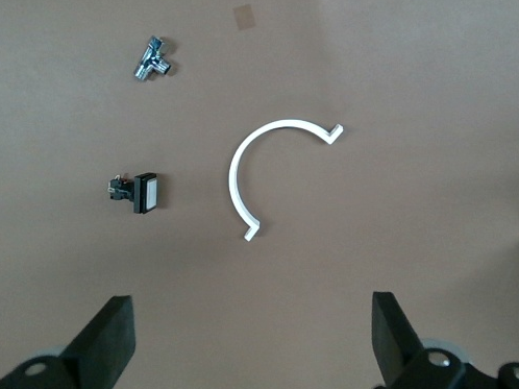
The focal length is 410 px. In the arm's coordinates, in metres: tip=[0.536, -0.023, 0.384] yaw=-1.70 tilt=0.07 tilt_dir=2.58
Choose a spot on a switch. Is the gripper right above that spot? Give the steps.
Switch: pixel (145, 193)
Spot straight below the gripper: (281, 151)
Offset right in the picture ~ -0.179 m
Offset up in the picture ~ -0.048 m
Picture right, in the arm's axes = (cos(yaw), sin(yaw)) = (cos(-1.70), sin(-1.70)) = (-0.129, -0.992)
Picture up, in the arm's axes = (-sin(yaw), cos(yaw)) = (0.992, -0.129)
Move = offset right * picture right + offset up * picture up = -0.179 * (-0.129, -0.992) + (-0.048) * (0.992, -0.129) = (-0.025, 0.184) m
Goal = tip + move = (0.536, -0.023) + (-0.025, 0.184) = (0.511, 0.161) m
Length of the move = sqrt((-0.025)**2 + 0.184**2) = 0.186 m
Lined up (within 0.02 m)? 0.186 >= 0.02, so no
